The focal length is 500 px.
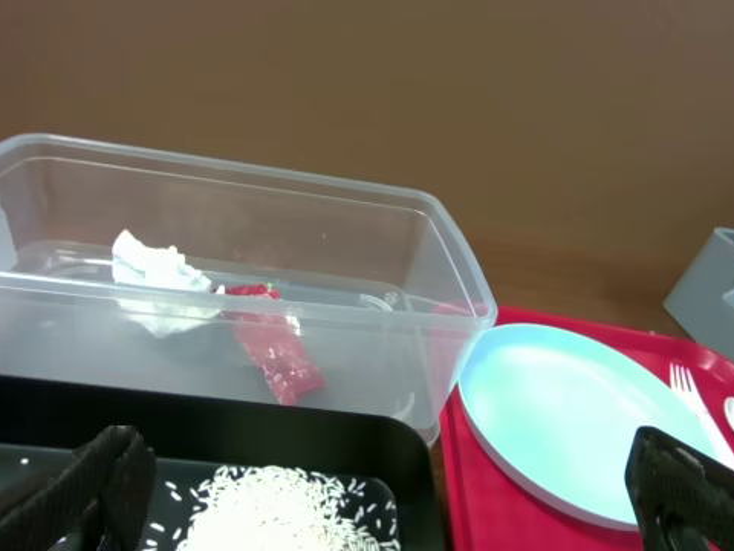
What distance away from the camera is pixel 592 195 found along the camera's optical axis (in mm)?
614

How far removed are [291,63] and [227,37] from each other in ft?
0.223

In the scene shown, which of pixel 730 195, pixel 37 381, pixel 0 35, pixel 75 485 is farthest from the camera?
pixel 730 195

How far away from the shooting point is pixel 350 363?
0.888ft

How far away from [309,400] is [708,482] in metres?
0.232

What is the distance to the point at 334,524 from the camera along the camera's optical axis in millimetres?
257

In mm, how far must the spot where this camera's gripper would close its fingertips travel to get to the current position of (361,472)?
205

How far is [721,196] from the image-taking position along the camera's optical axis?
62.1 cm

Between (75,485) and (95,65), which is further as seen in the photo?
(95,65)

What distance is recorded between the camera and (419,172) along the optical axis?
0.594 m

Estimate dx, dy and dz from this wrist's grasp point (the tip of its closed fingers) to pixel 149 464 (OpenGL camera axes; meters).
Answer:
(-0.046, -0.003, -0.003)

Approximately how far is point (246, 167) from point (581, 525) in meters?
0.338

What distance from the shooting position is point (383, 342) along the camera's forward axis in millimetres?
264

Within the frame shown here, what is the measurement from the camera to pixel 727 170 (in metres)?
0.602

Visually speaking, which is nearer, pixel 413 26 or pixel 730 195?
pixel 413 26

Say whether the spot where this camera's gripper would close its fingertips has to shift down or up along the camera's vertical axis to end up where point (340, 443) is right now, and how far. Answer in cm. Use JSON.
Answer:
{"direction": "down", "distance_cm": 5.9}

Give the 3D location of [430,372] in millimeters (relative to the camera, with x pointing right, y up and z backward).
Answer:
(37, -56, -285)

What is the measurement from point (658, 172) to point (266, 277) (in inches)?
19.60

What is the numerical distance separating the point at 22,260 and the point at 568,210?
0.573m

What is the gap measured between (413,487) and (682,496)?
203mm

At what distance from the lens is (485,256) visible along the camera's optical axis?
0.578 m

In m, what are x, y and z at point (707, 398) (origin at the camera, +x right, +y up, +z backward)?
(0.294, -0.107, -0.410)

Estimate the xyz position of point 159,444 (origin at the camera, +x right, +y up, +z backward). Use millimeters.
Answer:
(-111, -91, -270)

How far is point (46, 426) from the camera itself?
0.853ft

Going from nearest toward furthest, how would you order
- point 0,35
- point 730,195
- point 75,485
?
point 75,485, point 0,35, point 730,195

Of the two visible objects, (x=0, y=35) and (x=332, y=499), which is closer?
(x=332, y=499)

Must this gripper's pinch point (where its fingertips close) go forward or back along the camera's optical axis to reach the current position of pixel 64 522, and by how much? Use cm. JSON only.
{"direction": "back", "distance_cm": 2.1}
